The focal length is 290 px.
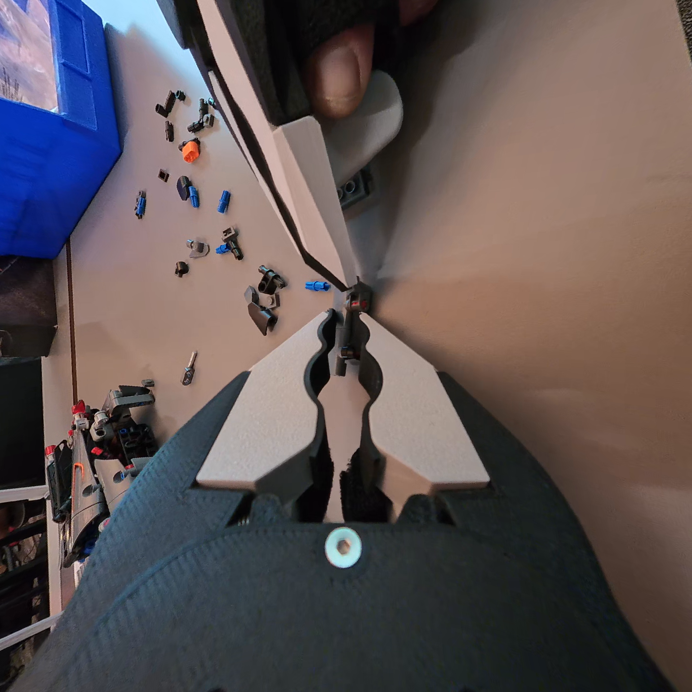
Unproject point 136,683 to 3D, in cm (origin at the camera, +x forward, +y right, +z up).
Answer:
(3.7, -2.6, -4.3)

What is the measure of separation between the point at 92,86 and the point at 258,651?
47.0 centimetres

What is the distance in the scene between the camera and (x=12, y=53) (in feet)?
0.998

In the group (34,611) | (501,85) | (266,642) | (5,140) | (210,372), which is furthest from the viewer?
(34,611)

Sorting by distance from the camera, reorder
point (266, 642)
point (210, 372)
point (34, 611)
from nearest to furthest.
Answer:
1. point (266, 642)
2. point (210, 372)
3. point (34, 611)

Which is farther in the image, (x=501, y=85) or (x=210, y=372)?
(x=210, y=372)

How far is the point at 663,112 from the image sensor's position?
0.092 meters

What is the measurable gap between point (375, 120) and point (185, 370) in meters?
0.216

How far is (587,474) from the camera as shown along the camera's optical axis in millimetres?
102

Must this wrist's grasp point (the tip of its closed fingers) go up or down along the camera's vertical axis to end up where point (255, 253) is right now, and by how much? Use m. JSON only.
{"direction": "up", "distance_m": 0.048}

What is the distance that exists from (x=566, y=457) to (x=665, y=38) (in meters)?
0.141

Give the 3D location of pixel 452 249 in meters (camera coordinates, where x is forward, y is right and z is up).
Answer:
(0.128, 0.047, 0.042)

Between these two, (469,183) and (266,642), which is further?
(469,183)

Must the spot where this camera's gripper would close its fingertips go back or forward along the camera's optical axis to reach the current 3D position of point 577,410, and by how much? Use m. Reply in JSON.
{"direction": "back", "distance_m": 0.048}

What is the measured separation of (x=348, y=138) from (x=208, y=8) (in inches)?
2.01

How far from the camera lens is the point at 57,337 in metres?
0.448

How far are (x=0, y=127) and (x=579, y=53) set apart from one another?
42.5cm

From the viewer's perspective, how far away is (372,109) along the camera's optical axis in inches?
4.28

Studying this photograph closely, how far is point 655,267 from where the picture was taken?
0.306 ft

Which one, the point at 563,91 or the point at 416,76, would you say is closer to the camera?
the point at 563,91

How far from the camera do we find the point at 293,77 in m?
0.085

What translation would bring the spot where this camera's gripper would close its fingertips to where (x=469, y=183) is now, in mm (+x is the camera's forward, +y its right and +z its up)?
(-28, 53, 54)

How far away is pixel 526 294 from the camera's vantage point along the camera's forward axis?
0.370 ft

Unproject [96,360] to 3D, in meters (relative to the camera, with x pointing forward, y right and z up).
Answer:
(0.357, -0.307, -0.018)

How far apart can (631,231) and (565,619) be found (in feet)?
0.374

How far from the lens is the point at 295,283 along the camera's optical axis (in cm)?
17.9

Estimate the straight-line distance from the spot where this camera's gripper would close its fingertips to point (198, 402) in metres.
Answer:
0.159
